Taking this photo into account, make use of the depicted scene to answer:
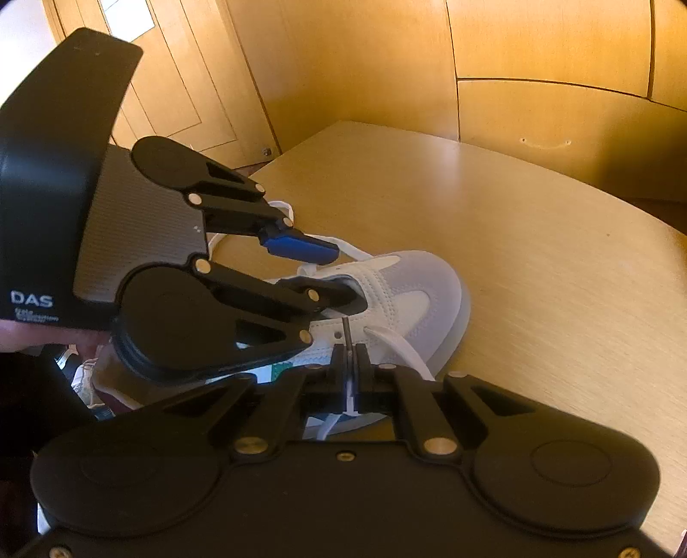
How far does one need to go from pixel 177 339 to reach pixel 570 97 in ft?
2.036

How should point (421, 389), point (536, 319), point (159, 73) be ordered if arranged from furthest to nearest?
point (159, 73) > point (536, 319) > point (421, 389)

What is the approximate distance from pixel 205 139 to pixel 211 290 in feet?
4.476

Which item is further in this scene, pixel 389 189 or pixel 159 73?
pixel 159 73

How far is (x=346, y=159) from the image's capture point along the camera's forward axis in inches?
16.71

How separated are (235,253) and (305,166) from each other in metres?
0.178

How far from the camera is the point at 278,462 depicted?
0.055 m

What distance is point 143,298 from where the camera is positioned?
0.089 m

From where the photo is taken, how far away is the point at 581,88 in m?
0.351

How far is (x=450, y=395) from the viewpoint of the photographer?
8.5cm

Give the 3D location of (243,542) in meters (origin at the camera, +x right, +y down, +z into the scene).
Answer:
(-0.016, 0.039, 0.036)

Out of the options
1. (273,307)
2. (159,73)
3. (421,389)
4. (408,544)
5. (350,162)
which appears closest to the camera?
(408,544)

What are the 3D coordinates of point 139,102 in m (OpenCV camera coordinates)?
(-0.915, -0.826, 1.015)

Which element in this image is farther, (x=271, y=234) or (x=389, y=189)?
(x=389, y=189)

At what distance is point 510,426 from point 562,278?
0.732 feet

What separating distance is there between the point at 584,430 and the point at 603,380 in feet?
0.557

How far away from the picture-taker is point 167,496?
0.140 ft

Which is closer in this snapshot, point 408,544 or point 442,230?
point 408,544

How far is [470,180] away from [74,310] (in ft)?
1.202

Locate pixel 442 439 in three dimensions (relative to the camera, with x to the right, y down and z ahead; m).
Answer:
(0.020, 0.032, 0.061)

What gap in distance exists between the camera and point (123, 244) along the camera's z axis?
0.295 feet

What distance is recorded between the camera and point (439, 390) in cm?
9.0

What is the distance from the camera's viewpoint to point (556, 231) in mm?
256
